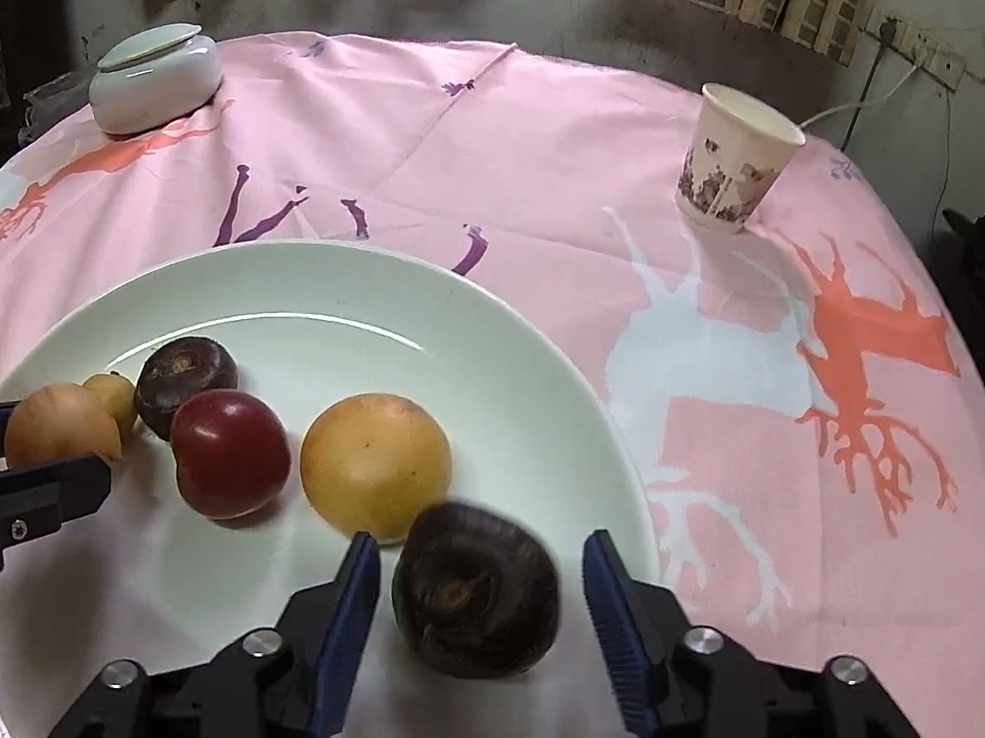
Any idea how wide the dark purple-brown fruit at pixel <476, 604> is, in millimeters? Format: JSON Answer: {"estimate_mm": 42}
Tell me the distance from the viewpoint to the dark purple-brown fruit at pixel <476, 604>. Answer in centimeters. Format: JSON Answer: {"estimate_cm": 11.1}
